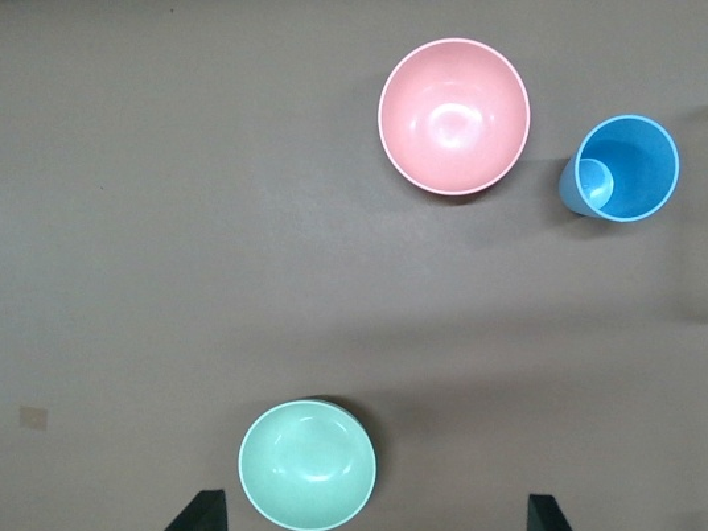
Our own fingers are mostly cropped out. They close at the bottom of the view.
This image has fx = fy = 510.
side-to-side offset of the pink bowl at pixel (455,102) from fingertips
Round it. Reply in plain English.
About 5 centimetres right.

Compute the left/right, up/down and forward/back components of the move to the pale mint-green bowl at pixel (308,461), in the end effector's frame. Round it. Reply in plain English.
The hand-frame displacement from the fingertips to the pale mint-green bowl at pixel (308,461) is 10 centimetres left, 14 centimetres down and 37 centimetres forward.

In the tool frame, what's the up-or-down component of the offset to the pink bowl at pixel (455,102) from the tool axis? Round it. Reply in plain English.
The pink bowl at pixel (455,102) is 23 centimetres up.

